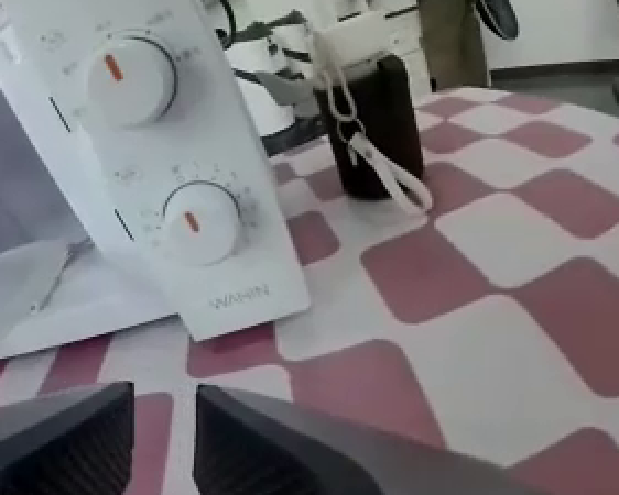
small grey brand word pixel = (243, 304)
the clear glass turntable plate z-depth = No clear glass turntable plate in this image
